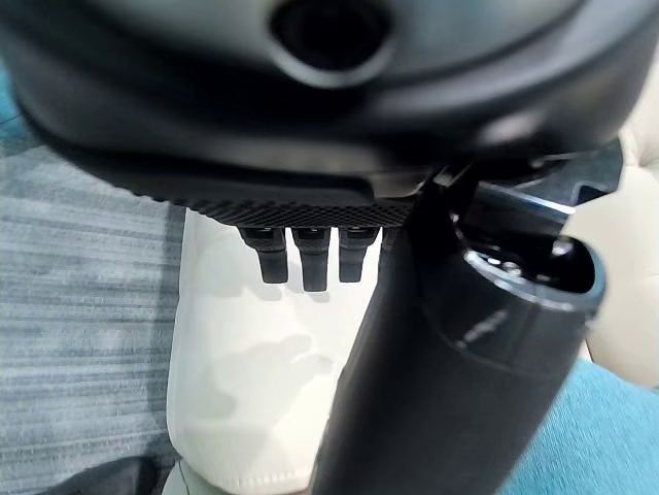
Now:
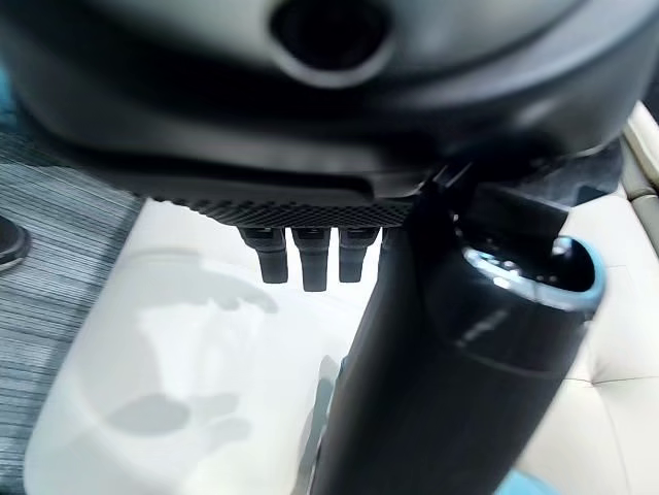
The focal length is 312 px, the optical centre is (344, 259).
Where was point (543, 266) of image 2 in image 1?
on the gripper
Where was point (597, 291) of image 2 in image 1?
on the gripper
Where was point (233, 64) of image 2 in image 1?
on the gripper
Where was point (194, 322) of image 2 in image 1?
hidden
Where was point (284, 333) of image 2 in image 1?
hidden
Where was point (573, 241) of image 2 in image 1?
on the gripper
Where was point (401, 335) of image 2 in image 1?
on the gripper
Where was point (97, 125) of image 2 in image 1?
on the gripper
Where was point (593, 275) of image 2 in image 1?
on the gripper
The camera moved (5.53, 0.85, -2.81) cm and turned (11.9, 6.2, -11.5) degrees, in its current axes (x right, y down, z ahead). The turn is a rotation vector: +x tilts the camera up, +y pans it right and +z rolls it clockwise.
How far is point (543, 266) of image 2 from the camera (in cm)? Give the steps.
In image 1: it moves with the camera, so can't triangulate
Estimated depth ~ 6.2 cm
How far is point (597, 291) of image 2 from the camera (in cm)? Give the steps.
In image 1: it moves with the camera, so can't triangulate
Estimated depth ~ 6.1 cm
